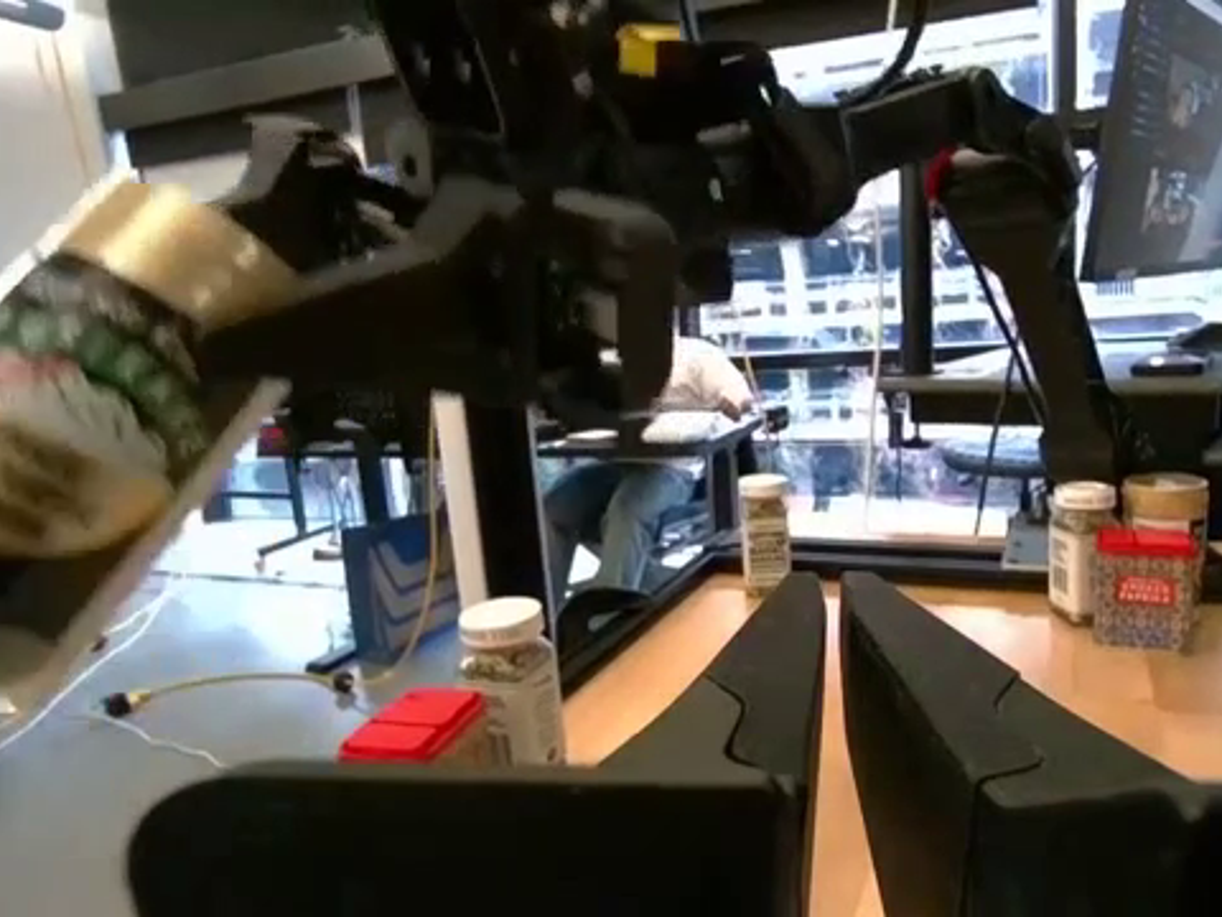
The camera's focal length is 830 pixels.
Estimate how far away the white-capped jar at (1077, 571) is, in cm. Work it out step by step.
True size ≈ 11.1 cm
Edges: (1073, 622), (1086, 483)
Size in pixels = sqrt((1086 - 1073)^2 + (622 - 483)^2) = 140 px
Depth = focal length * true size / size in pixels = 830 * 11.1 / 140 = 65.8 cm
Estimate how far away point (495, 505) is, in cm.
148.5
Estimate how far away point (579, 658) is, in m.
0.626
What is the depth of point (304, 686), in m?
2.860
